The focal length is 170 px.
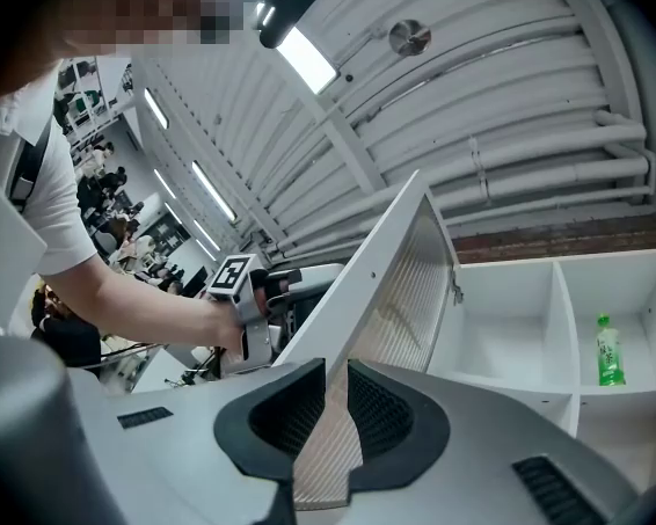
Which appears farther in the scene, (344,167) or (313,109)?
(344,167)

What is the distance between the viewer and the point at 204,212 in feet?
14.380

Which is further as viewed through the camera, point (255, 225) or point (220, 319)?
point (255, 225)

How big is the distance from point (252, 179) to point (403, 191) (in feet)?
8.801

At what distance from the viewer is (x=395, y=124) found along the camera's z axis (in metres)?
1.034

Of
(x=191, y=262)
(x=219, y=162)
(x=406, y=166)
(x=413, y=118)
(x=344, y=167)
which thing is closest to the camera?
(x=413, y=118)

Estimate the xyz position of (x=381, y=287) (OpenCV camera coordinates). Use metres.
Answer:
(0.066, 0.031, 0.207)

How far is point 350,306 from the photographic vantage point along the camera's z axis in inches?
6.78

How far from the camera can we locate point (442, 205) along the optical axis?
2.911 feet

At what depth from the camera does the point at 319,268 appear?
0.685ft

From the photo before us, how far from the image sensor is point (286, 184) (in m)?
2.094

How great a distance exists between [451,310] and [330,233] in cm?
141.1

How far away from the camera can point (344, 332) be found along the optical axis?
16.3cm

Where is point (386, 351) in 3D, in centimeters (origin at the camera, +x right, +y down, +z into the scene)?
(7.4, 11.4, 20.1)

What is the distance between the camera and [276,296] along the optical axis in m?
0.199

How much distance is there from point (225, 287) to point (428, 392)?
0.744 feet

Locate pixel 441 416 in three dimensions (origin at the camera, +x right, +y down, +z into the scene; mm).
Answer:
(39, 54, 41)

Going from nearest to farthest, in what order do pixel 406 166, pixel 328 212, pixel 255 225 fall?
pixel 406 166
pixel 328 212
pixel 255 225

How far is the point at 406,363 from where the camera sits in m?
0.223

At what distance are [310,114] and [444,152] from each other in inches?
45.35

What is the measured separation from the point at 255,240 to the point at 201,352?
7.861 feet

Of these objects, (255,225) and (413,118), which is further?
(255,225)

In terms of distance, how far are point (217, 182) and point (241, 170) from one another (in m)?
0.496
